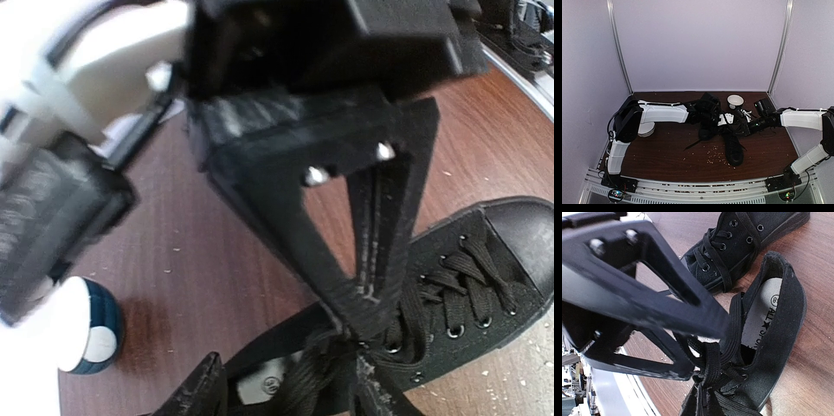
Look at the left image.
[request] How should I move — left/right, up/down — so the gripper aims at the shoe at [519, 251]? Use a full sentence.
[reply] The lateral and vertical move bringing the gripper in line with the shoe at [519, 251] is 127 mm to the right and 19 mm up.
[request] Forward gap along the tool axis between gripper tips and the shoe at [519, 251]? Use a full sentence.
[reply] Measured along the approach axis, the fingertips are short of the shoe at [519, 251] by 42 mm.
